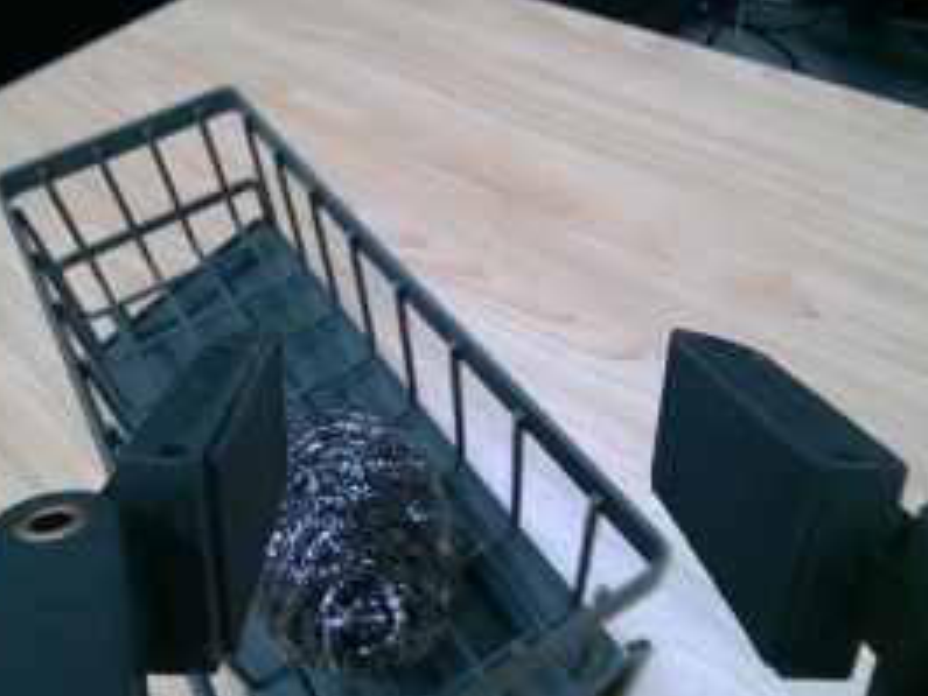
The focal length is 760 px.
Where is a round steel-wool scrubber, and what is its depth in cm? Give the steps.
Position in the image: (358, 578)
Edge pixels: (339, 677), (390, 423)
Span in pixels = √((390 − 339)² + (677 − 423)²) = 259 px
Physical span ≈ 5.7 cm
Distance = focal length × physical span / span in pixels = 760 × 5.7 / 259 = 16.7 cm
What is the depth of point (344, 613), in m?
0.16
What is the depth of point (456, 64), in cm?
47.8
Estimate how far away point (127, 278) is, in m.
0.38
